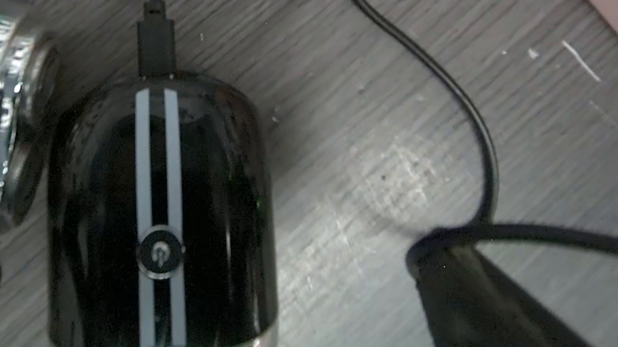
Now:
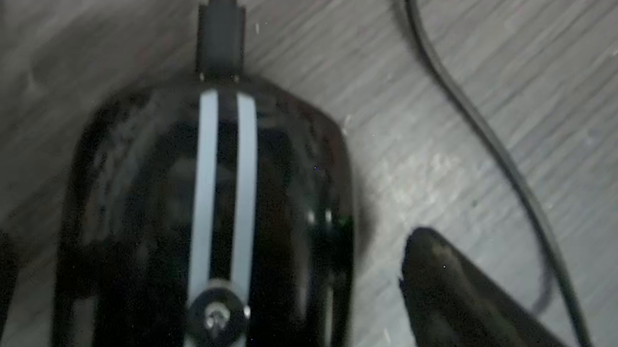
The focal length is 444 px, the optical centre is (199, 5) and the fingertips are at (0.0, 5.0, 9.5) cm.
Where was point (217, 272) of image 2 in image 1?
[158, 220]
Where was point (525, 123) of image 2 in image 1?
[425, 112]
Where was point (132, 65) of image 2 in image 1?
[102, 68]
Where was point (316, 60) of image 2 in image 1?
[251, 61]
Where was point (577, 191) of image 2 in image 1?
[470, 167]
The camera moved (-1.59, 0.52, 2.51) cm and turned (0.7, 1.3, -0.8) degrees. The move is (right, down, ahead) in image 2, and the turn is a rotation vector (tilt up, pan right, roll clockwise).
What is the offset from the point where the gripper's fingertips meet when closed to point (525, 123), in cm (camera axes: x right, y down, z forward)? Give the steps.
Match in image 1: (425, 112)
Lens distortion: small
With the camera's turn undone = (425, 112) rotated by (-0.7, -1.3, 0.8) degrees = (412, 120)
Shift in x = 412 - 525 = -113 px
Pixels from centre = 412 - 199 = 213 px
Depth = (focal length * move right - pixels from centre * move ahead) / shift = (444 * (-1.59) - 213 * 2.51) / (-113) = (-705.96 - 534.63) / (-113) = -1240.59 / (-113) = 11.0 cm
Right of the camera: about 8.1 cm
Down from the camera: about 2.7 cm
Offset = (right, down, depth) - fingertips = (8.1, 2.7, 11.0) - (0.0, 5.0, 9.5) = (8.1, -2.3, 1.5) cm
Between the fingers? no
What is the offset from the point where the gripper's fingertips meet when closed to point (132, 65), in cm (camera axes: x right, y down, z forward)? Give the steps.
Match in image 1: (102, 68)
Lens distortion: small
With the camera's turn undone = (102, 68) rotated by (-0.7, -1.3, 0.8) degrees = (90, 72)
Shift in x = 90 - 132 = -42 px
Pixels from centre = 90 - 199 = -109 px
Depth = (focal length * move right - pixels from centre * move ahead) / shift = (444 * (-1.59) - (-109) * 2.51) / (-42) = (-705.96 - (-273.59)) / (-42) = -432.37 / (-42) = 10.3 cm
Right of the camera = (x - centre x) * depth / focal length = (132 - 199) * 10.3 / 444 = -1.6 cm
Down from the camera = (y - centre y) * depth / focal length = (65 - 5) * 10.3 / 444 = 1.4 cm
Offset = (right, down, depth) - fingertips = (-1.6, 1.4, 10.3) - (0.0, 5.0, 9.5) = (-1.6, -3.6, 0.8) cm
Between the fingers? no
